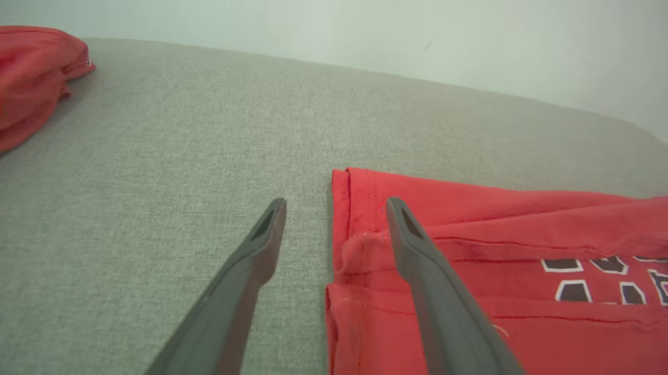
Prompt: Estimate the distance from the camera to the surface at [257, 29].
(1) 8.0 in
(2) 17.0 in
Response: 2

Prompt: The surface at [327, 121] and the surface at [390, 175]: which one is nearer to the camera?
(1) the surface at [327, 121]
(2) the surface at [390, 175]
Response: 2

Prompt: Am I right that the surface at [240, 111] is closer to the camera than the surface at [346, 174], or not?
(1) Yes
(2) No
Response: 2

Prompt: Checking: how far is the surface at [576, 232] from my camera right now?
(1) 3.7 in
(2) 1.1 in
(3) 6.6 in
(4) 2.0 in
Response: 3

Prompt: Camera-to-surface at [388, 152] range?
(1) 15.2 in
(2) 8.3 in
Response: 2

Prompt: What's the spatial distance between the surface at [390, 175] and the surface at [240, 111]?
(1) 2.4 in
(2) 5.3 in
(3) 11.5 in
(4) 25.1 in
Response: 2

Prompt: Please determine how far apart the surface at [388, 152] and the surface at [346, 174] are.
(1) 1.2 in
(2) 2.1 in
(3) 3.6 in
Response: 2

